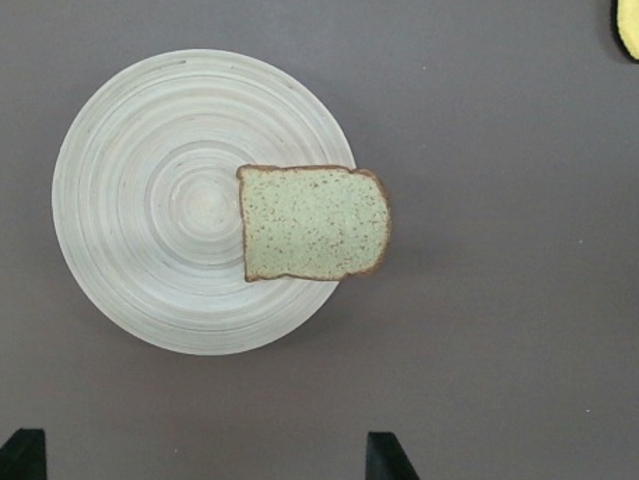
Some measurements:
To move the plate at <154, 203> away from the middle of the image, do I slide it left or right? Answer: left
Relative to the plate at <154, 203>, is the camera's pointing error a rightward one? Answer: yes
